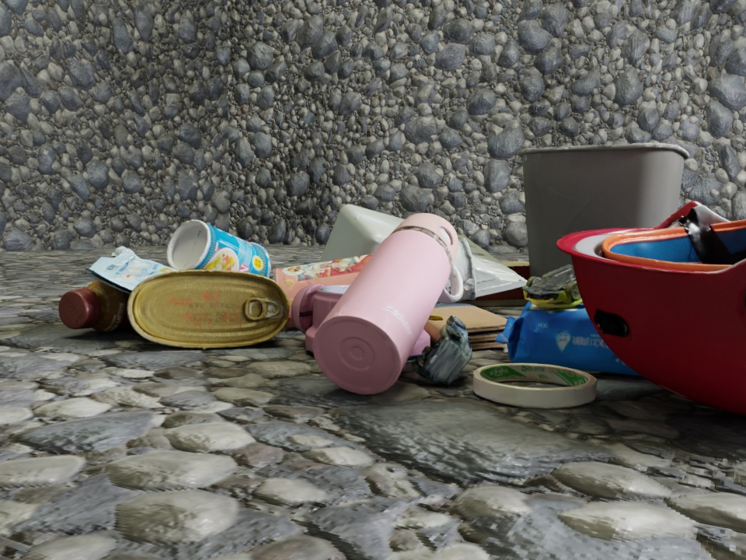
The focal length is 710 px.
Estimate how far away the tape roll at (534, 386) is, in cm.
50.9
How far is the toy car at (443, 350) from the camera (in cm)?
56.4
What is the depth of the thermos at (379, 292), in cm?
56.8
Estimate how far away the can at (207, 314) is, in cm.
68.7
